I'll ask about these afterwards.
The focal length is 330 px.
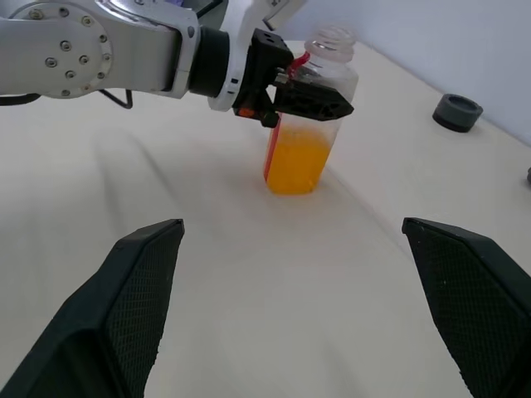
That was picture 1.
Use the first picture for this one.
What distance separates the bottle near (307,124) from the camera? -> 275 mm
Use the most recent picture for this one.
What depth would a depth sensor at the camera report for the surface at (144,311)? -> 71 mm
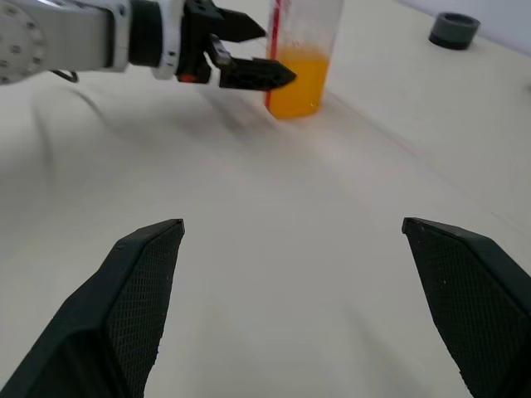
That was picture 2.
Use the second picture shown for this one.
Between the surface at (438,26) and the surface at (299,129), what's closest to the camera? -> The surface at (299,129)
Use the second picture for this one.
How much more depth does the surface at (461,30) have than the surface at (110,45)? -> 217 mm
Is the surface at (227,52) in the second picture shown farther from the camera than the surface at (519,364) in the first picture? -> Yes
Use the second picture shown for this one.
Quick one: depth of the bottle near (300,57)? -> 304 mm
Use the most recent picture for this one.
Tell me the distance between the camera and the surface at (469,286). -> 72 mm
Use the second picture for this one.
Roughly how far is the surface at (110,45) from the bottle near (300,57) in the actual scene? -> 164 mm
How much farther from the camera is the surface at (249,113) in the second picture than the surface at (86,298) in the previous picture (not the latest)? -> 281 mm
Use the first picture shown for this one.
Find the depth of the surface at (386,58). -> 690 mm
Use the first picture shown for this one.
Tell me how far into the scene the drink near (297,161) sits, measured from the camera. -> 305 mm
